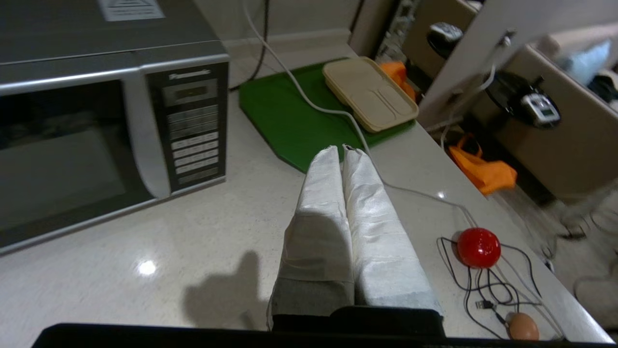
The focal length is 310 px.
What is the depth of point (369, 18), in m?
1.044
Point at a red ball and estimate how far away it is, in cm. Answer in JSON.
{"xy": [478, 247], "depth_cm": 56.4}
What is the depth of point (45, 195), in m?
0.380
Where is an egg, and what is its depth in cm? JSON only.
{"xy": [524, 326], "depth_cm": 52.1}
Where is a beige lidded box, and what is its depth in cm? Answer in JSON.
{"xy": [369, 92], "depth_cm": 78.5}
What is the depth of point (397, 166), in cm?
70.2
